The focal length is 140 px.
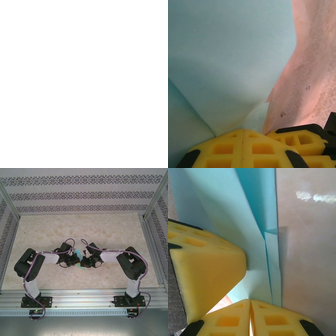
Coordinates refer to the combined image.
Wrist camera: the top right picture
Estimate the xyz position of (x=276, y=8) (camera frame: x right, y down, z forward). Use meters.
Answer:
(0.014, -0.042, 0.079)

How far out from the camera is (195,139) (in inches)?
2.56

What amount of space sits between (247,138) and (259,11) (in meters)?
0.067

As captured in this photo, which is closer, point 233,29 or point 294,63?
point 233,29

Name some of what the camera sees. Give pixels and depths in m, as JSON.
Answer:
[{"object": "paper", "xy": [219, 53], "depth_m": 0.060}]

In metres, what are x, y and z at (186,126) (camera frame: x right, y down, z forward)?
(-0.029, 0.019, 0.059)

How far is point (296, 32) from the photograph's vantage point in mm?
105

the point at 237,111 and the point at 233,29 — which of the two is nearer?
the point at 233,29

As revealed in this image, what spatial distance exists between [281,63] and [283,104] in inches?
1.80

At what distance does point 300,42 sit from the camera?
0.115 meters

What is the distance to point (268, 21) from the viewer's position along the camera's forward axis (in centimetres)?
7.8

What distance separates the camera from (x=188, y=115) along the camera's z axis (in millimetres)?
58

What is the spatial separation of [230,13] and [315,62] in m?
0.128

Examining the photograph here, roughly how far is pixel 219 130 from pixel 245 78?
0.108 feet

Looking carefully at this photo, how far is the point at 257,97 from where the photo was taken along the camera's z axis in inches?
3.69

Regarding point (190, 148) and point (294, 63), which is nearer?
point (190, 148)

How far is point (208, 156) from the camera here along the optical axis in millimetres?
58

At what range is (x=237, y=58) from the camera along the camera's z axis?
69 mm
